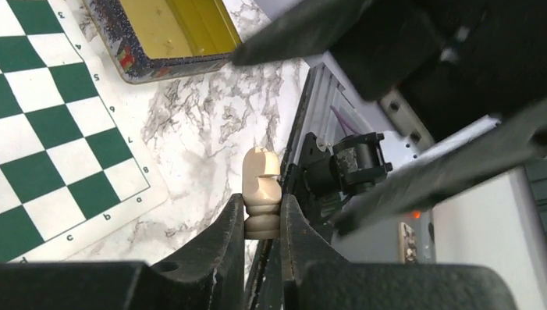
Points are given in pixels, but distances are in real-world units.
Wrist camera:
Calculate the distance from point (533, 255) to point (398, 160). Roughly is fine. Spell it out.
Two hundred twenty-two centimetres.
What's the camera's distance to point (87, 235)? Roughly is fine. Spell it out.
Thirty-one centimetres.
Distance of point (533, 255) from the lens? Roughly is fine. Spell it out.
Two hundred four centimetres.
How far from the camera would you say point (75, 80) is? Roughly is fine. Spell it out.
Thirty-five centimetres.
